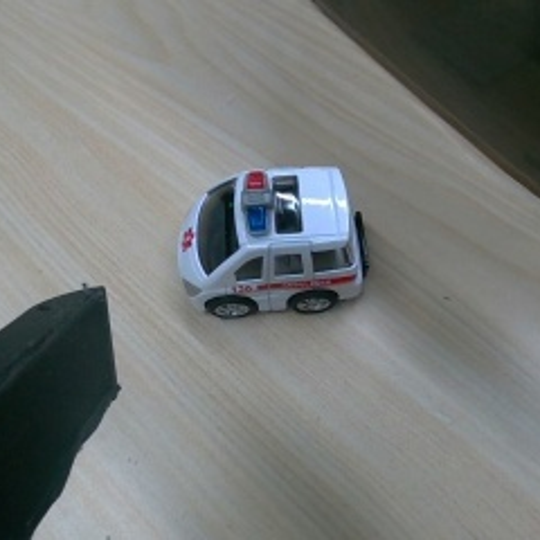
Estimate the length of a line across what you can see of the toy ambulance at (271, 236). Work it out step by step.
Real size: about 4.7 cm
Opposite edges: (267, 173), (276, 312)
Size in pixels = sqrt((276 - 267)^2 + (312 - 173)^2) = 139 px
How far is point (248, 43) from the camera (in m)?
0.236
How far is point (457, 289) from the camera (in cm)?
18.0
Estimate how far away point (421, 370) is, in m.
0.167
